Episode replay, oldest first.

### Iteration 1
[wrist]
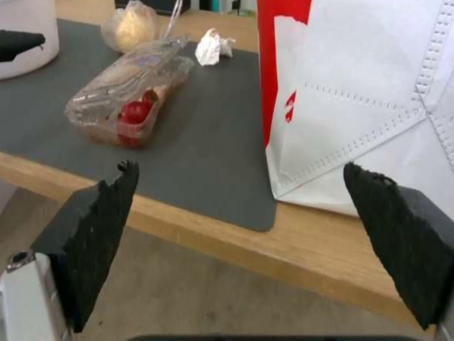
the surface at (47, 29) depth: 436 millimetres
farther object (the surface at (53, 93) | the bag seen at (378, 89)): the surface at (53, 93)
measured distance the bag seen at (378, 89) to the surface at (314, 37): 60 millimetres

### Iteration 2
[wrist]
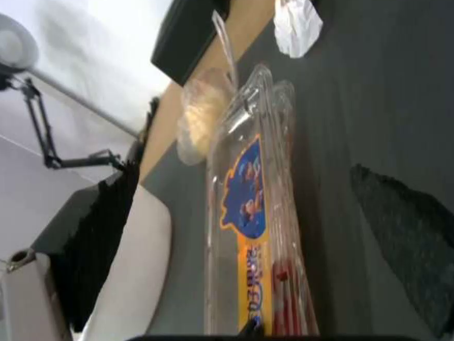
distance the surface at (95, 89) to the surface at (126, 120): 145 millimetres
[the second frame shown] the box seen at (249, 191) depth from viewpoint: 220 millimetres

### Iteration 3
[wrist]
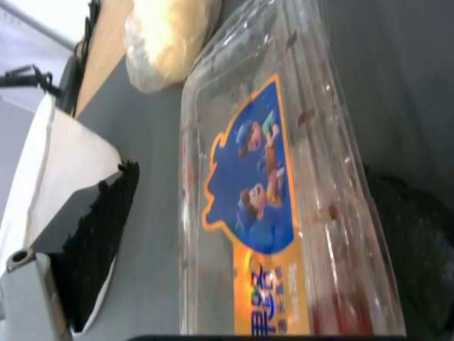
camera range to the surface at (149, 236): 242 millimetres
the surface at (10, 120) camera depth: 1004 millimetres
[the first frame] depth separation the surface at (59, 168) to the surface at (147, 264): 802 millimetres
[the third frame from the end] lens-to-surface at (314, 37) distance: 207 millimetres

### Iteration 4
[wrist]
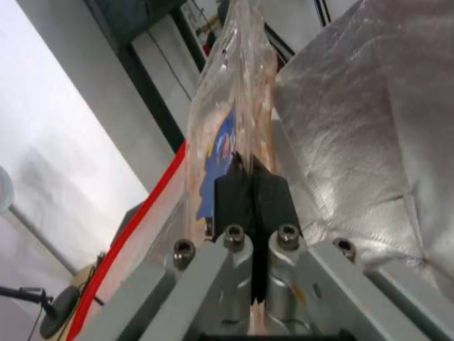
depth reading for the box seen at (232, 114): 149 millimetres
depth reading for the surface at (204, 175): 160 millimetres
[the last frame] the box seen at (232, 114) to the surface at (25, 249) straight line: 1224 millimetres

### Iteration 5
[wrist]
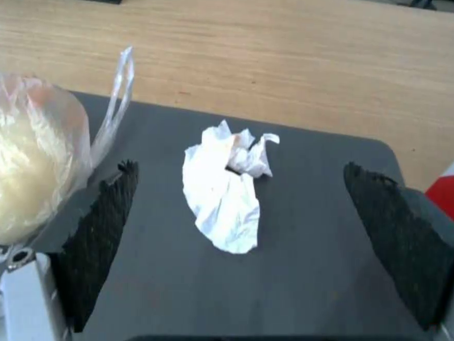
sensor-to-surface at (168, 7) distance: 373 millimetres
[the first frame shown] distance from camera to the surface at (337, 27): 198 millimetres
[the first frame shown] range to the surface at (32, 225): 1203 millimetres
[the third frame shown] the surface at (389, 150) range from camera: 117 millimetres
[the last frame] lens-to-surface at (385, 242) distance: 97 millimetres
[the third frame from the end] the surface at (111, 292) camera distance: 270 millimetres
